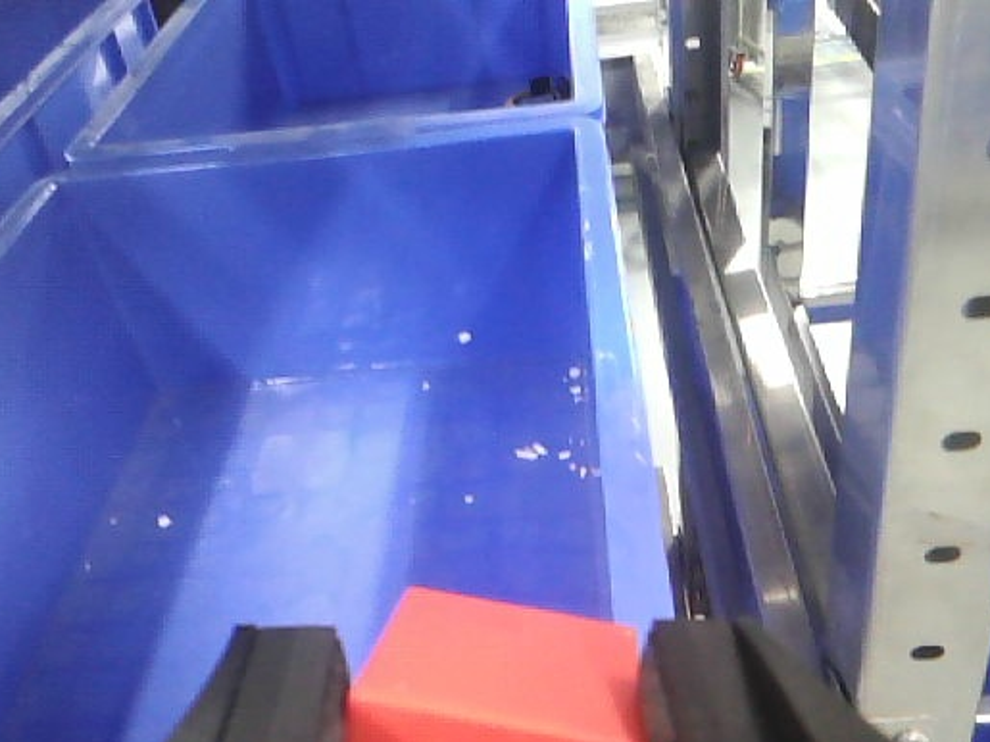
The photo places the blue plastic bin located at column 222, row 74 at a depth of 83.5 centimeters.
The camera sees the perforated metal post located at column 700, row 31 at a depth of 88.1 centimeters.
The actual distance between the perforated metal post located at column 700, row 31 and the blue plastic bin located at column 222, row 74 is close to 43.2 centimeters.
